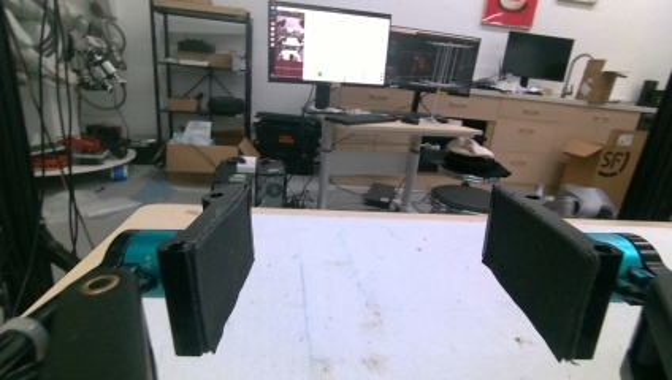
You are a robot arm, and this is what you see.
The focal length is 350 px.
What's the camera depth reading for the cardboard box at <617, 162>? (in centimeters)

267 cm or so.

What is the depth value of the spot at pixel <45, 260>? (in centimeters)

The depth is 100 cm.

